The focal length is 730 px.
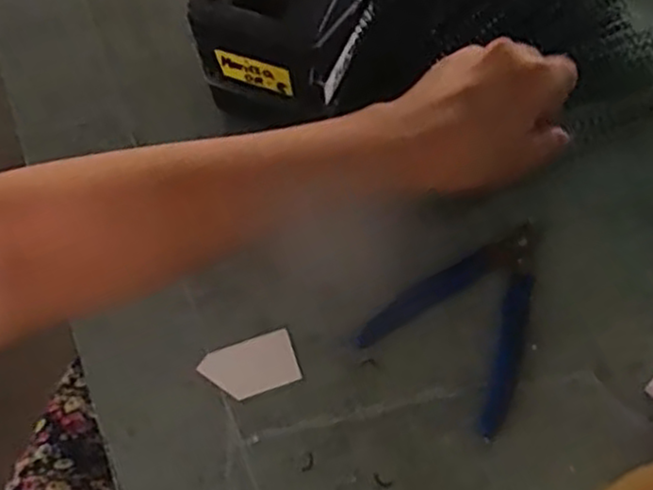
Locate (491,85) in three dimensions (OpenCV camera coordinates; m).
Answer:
(0.079, -0.077, 0.348)

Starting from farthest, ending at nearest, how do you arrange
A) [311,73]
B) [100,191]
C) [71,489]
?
[71,489]
[311,73]
[100,191]

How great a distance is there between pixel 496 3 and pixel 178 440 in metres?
0.324

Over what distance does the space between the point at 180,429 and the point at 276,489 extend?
0.060 meters

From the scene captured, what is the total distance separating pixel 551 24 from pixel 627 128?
0.084m

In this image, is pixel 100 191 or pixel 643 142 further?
pixel 643 142

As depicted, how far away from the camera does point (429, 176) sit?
1.179 feet

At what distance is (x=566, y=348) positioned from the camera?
1.274 ft

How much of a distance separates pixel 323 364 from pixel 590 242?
0.546 ft

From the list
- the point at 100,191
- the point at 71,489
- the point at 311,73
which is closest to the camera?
the point at 100,191

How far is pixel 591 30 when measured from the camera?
1.532 feet

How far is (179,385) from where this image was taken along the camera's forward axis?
391mm

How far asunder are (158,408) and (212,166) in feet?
0.450

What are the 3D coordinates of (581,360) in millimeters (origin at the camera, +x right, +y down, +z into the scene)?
(137, 62, 385)

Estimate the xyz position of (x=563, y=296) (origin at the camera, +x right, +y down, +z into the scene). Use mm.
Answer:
(132, 29, 400)

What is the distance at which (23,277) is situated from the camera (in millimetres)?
315

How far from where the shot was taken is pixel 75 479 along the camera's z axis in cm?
51.3

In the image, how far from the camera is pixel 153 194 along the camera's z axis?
1.084 feet

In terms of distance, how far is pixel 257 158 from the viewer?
0.342 m

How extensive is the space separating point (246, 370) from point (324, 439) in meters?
0.056

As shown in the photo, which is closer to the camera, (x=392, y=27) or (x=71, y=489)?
(x=392, y=27)

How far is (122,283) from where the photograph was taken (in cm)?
34.0

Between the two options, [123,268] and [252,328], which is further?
[252,328]
